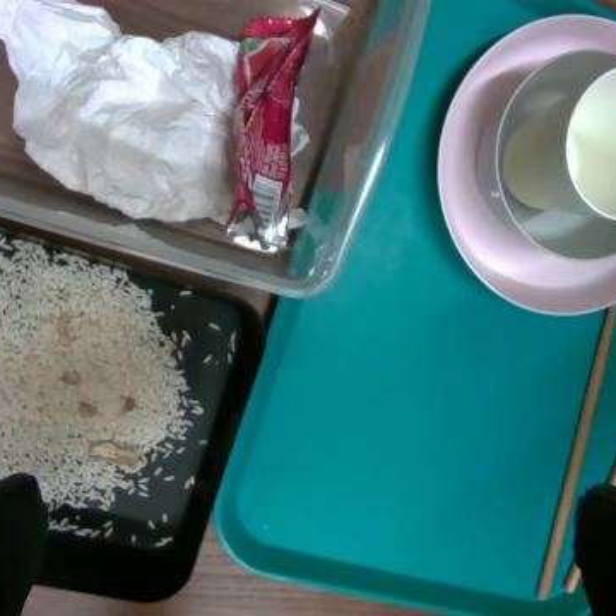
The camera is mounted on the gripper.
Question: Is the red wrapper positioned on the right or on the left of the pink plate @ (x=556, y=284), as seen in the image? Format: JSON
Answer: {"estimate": "left"}

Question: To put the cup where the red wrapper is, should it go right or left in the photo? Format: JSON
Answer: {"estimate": "left"}

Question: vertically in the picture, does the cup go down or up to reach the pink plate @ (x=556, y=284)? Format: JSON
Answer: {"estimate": "down"}

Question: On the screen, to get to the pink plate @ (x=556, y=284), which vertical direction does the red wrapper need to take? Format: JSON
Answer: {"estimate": "down"}

